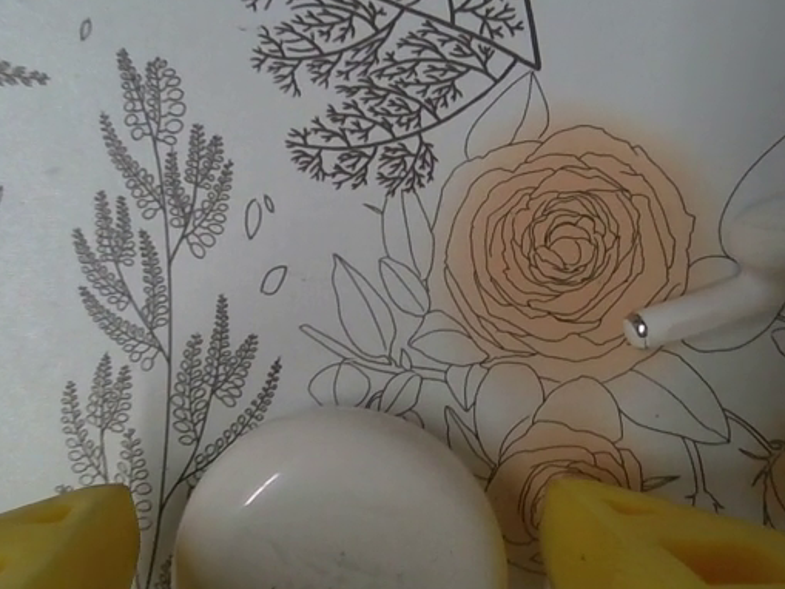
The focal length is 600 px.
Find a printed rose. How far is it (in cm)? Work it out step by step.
Location: (562, 232)
Edge pixels: (435, 237), (687, 267)
Apparent span = sqrt((687 - 435)^2 + (267 - 237)^2) = 254 px
True span: about 4.0 cm
Distance = focal length * true span / apparent span = 600 * 4.0 / 254 = 9.4 cm
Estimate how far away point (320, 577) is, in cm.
7.5
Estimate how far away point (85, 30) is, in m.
0.094
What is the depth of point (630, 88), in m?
0.091
